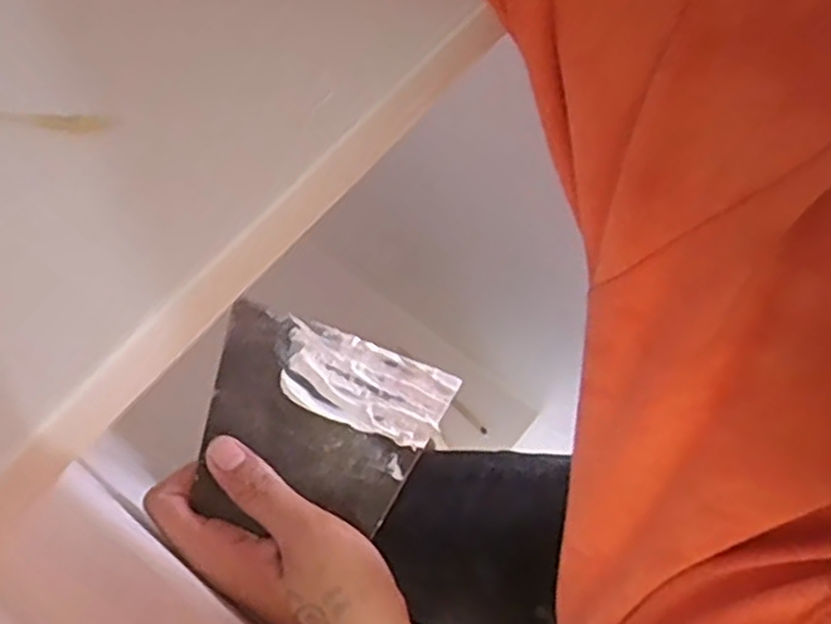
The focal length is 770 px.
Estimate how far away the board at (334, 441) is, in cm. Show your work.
Edges: (230, 310), (459, 389)
Actual span ≈ 11.0 cm
Span in the image = √((459 − 230)² + (389 − 310)²) = 242 px
Distance = focal length × actual span / span in the image = 770 × 11.0 / 242 = 35.0 cm
